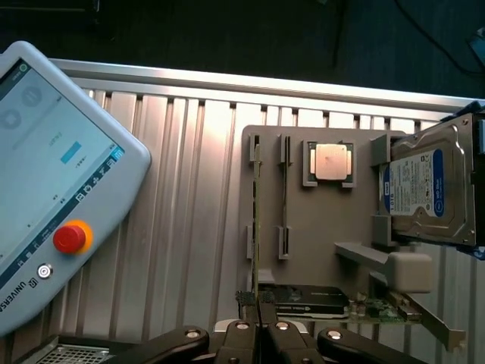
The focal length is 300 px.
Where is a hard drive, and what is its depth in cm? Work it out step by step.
Position in the image: (428, 199)
Edges: (430, 242), (433, 127)
Size in the image = √((433 - 430)² + (242 - 127)²) = 115 px
Real size ≈ 10.3 cm
Distance = focal length × real size / size in the image = 300 × 10.3 / 115 = 26.9 cm
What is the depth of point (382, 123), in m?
0.382
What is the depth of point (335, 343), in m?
0.095
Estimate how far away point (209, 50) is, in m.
1.274
